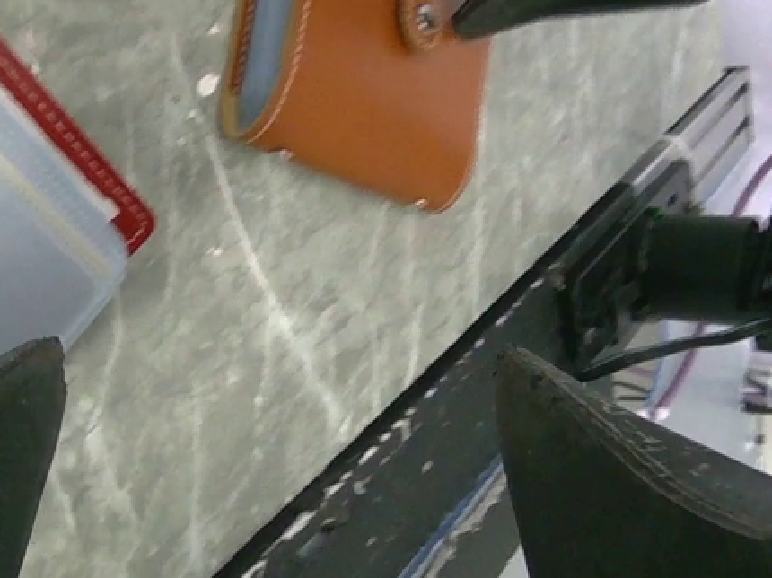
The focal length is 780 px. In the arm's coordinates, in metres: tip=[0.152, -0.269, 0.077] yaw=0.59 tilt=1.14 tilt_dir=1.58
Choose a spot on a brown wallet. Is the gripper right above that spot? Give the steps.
Brown wallet: at (370, 113)
Going straight down, the gripper lands at: (81, 331)
Error right in the image ≈ 0.082 m
Error up in the image ≈ 0.062 m
Image right, in the arm's axes = (cos(yaw), sin(yaw)) = (cos(0.59), sin(0.59)) = (0.831, 0.556)
Image up, in the arm's axes = (-sin(yaw), cos(yaw)) = (-0.556, 0.831)
Move = error right · image right + error up · image up = 0.082 · (0.831, 0.556) + 0.062 · (-0.556, 0.831) = (0.034, 0.097) m
Goal = tip + move = (0.152, -0.269) + (0.034, 0.097) = (0.186, -0.172) m
Distance to move = √(0.034² + 0.097²) = 0.103 m
Lined up (within 0.02 m)? 0.103 ≥ 0.02, so no
